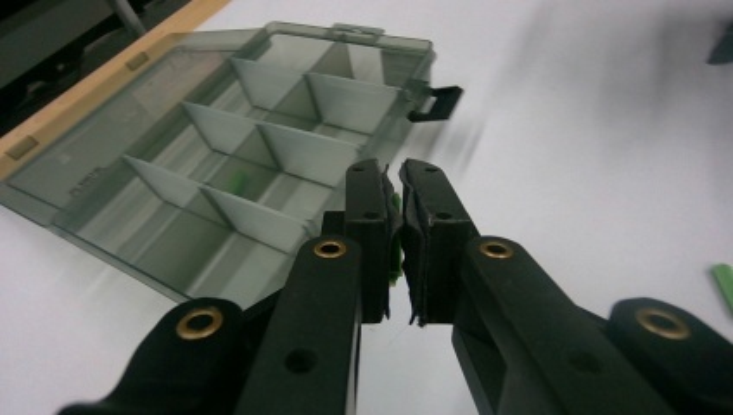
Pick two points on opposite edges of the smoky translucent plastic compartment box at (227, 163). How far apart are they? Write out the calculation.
Real size: about 20.7 cm
Edges: (108, 261), (383, 37)
Size in the image = sqrt((383 - 108)^2 + (261 - 37)^2) = 355 px
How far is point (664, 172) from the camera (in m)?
0.203
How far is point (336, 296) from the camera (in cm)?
6.2
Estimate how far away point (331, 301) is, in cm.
6.1
